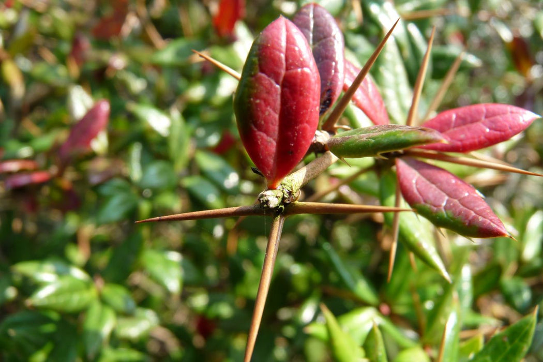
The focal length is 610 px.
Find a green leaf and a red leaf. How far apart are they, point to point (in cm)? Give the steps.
Green leaf: pixel (379, 140), depth ≈ 8.0 cm
Red leaf: pixel (277, 100), depth ≈ 8.7 cm
Difference across the image ≈ 1.5 cm
Depth difference = 8.7 − 8.0 = 0.7 cm
Total distance = √(difference across the image² + depth difference²) = √(1.5² + 0.7²) = 1.7 cm
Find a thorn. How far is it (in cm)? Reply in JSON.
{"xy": [355, 85], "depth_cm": 9.1}
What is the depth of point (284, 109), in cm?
8.7
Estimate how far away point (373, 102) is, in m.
0.111
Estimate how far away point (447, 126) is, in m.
0.109
